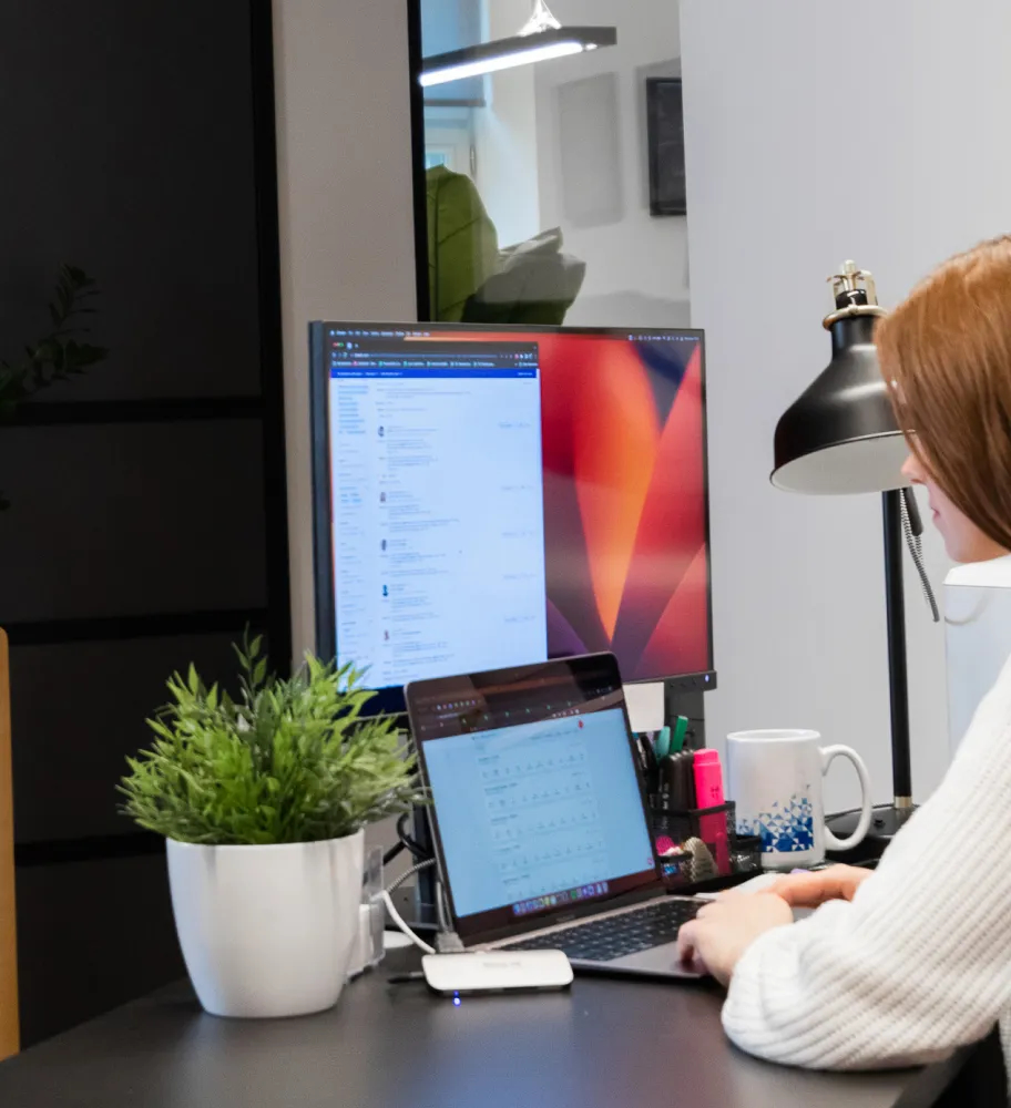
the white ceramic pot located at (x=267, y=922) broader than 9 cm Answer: Yes
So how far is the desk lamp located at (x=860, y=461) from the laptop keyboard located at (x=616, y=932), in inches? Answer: 24 in
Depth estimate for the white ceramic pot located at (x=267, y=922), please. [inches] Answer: 64 in
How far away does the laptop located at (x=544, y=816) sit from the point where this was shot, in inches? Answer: 73 in
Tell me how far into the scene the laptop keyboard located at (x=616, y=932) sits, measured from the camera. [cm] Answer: 182 cm
